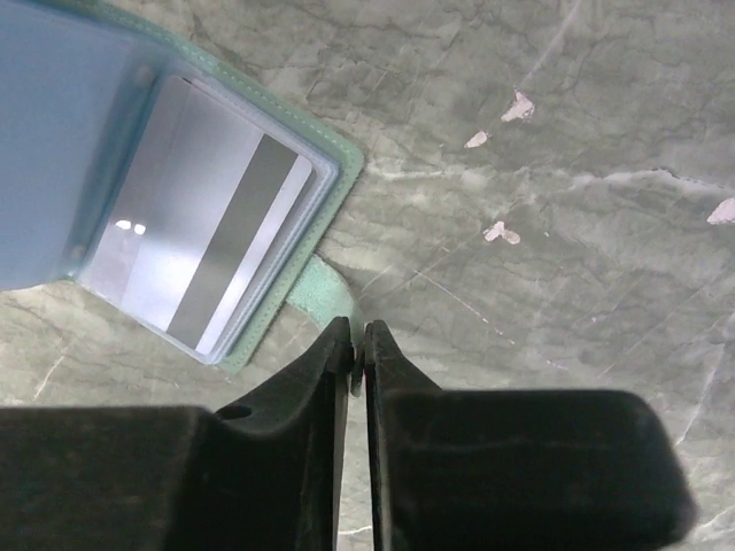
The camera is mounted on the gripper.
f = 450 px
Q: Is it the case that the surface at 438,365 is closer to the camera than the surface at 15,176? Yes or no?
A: no
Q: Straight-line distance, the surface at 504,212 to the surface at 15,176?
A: 0.152 m
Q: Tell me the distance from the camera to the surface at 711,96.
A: 0.138 m
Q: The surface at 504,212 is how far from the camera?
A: 0.156 m
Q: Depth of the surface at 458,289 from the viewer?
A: 0.167 m
